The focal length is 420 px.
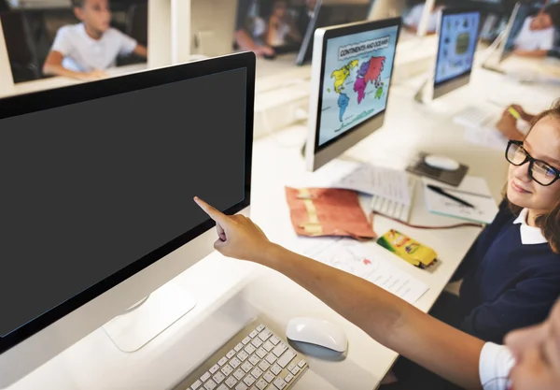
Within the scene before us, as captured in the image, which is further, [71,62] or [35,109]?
[71,62]

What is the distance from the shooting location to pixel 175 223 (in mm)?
733

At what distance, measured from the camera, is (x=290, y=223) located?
1131 millimetres

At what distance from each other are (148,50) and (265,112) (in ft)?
1.62

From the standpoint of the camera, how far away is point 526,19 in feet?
9.29

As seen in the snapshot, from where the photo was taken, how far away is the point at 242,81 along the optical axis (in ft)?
2.41

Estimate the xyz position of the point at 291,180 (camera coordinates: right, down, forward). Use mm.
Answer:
(38, -45, 1347)

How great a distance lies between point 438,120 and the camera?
6.67 feet

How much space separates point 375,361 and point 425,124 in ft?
4.67

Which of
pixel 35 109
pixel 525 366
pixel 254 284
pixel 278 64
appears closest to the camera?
pixel 525 366

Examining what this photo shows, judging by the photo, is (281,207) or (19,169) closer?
(19,169)

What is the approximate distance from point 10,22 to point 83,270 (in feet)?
7.24

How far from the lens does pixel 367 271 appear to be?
989 mm

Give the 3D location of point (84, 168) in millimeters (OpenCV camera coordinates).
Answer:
(-264, -35, 565)

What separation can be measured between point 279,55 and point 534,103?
1493 millimetres

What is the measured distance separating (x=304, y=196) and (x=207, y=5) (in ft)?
2.34

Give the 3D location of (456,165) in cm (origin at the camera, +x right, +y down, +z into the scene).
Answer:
(64, -11, 152)

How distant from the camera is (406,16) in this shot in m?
2.84

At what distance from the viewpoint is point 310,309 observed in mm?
869

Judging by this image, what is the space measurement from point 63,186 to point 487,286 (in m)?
1.04

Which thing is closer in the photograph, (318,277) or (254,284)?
(318,277)

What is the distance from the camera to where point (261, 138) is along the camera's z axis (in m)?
1.64

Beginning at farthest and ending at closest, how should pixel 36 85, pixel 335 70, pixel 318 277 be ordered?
pixel 36 85 → pixel 335 70 → pixel 318 277
